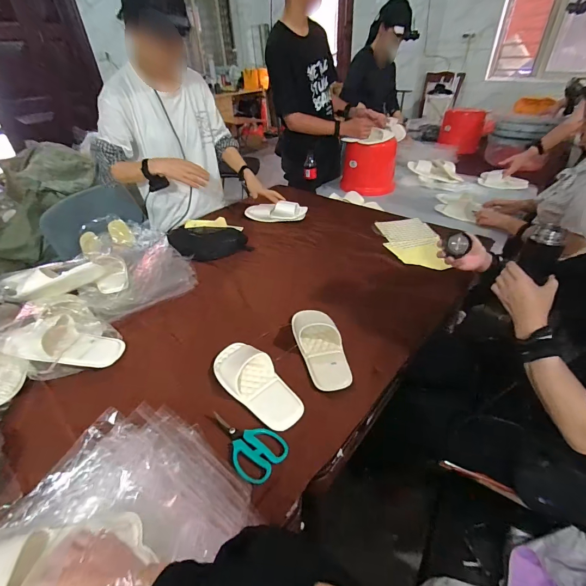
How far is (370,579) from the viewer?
72.3 centimetres

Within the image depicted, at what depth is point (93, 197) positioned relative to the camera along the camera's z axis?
1.558 metres

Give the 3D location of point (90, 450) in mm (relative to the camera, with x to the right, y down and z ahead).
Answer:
(-323, 251, 516)

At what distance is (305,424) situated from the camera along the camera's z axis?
571mm

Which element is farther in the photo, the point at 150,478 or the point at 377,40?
the point at 377,40

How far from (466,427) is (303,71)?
1576 mm

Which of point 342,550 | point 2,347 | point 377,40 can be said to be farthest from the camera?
point 377,40

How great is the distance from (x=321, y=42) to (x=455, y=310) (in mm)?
1508

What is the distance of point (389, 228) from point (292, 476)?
0.899 metres

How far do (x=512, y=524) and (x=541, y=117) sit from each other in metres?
2.270

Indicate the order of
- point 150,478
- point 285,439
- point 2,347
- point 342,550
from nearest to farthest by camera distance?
point 150,478 → point 285,439 → point 2,347 → point 342,550

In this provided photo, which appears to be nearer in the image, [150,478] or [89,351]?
[150,478]

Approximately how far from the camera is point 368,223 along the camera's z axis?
121.2 centimetres

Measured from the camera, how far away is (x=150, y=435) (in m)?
0.551

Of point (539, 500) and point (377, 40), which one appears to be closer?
point (539, 500)

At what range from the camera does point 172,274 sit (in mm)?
930

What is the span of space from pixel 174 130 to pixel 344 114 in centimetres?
98.0

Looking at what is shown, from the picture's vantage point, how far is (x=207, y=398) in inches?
24.80

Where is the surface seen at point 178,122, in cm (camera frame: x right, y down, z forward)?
(-40.4, -60.2, 114.2)

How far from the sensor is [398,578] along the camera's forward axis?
0.710m

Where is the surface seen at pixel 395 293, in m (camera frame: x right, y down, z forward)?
(0.298, 0.002, 0.939)

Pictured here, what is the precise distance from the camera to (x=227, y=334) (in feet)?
2.465

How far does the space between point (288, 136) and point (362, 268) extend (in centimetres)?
99.7
